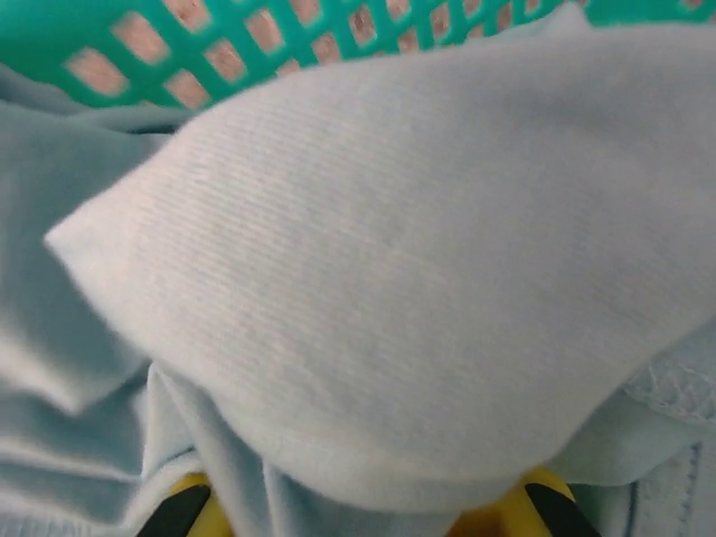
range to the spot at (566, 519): 5.5 cm.
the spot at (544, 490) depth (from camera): 6.1 cm.
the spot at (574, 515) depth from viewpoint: 5.5 cm.
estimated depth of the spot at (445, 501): 5.9 cm.
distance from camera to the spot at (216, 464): 6.9 cm.
